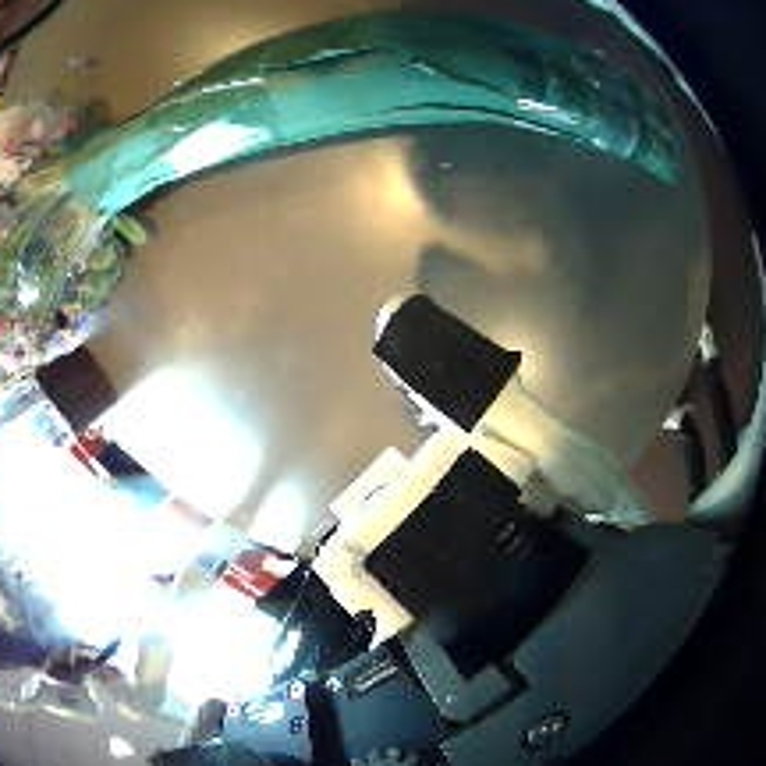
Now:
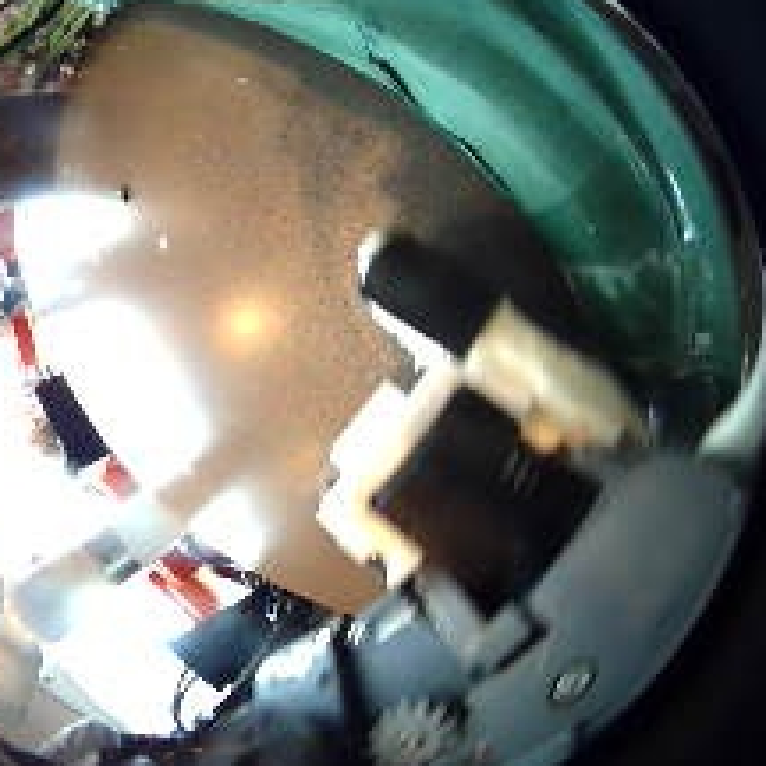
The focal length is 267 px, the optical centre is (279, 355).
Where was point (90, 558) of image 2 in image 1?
[199, 567]
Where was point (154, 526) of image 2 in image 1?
[229, 539]
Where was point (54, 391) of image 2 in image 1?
[112, 457]
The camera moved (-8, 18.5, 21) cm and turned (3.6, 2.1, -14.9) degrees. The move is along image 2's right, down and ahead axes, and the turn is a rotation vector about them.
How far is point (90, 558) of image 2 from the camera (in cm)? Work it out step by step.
In image 1: (199, 567)
Lens distortion: too large to triangulate
Estimated depth ~ 22.6 cm
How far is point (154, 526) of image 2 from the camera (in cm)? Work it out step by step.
In image 1: (229, 539)
Lens distortion: too large to triangulate
Estimated depth ~ 29.3 cm
